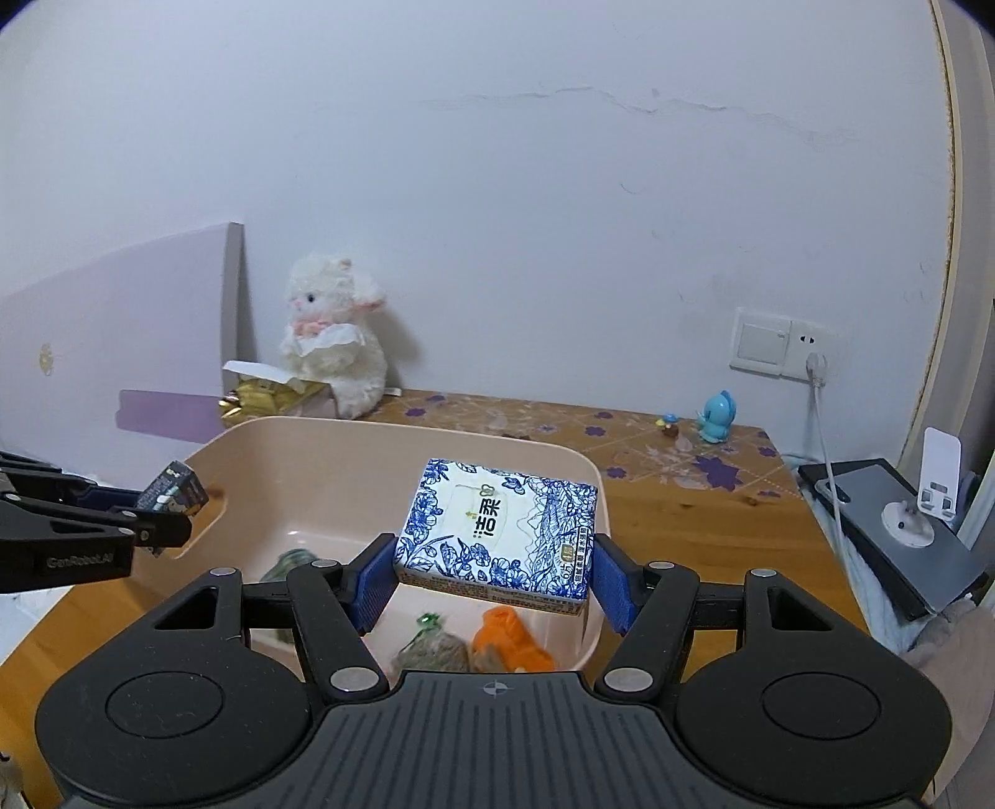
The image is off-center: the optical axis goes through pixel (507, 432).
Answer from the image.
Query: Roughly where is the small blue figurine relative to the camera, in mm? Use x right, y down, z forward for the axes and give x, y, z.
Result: (296, -26, 576)
